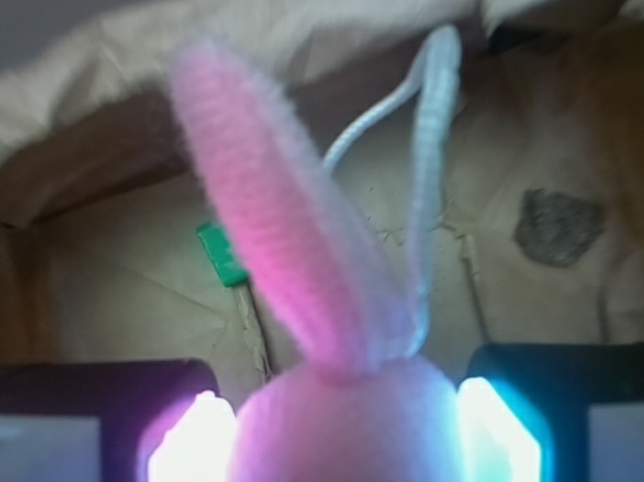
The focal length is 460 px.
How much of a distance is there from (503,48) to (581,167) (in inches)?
2.57

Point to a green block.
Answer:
[223,252]

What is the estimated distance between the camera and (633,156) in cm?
17.6

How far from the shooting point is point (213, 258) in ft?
0.666

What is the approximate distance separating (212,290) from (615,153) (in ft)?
0.608

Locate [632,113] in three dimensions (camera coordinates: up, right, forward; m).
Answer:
(0.049, 0.120, 0.169)

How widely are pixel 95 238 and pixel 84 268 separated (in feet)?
0.048

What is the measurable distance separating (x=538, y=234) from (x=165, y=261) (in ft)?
0.557

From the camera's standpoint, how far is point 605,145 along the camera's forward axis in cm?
18.7

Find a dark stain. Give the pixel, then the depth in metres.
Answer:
(558, 226), 0.192 metres

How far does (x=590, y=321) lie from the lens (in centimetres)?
20.4

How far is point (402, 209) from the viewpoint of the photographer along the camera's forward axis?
215 millimetres

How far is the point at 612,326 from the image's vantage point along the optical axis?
0.651 feet

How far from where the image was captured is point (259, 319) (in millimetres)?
214

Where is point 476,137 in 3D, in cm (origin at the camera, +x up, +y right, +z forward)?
(4.8, 7.1, 20.9)

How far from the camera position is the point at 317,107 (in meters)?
0.215

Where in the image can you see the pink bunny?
(346,459)
